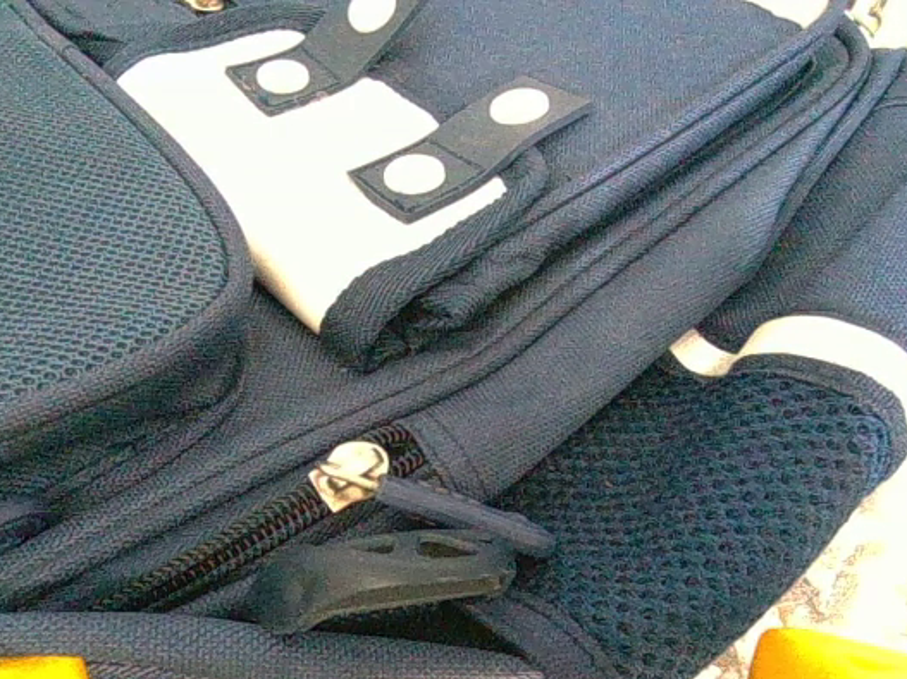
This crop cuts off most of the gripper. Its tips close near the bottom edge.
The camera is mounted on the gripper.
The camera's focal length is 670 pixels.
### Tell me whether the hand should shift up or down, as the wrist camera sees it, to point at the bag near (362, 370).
Up

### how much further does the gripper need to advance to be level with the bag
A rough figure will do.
2 inches

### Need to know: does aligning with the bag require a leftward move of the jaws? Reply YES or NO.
YES

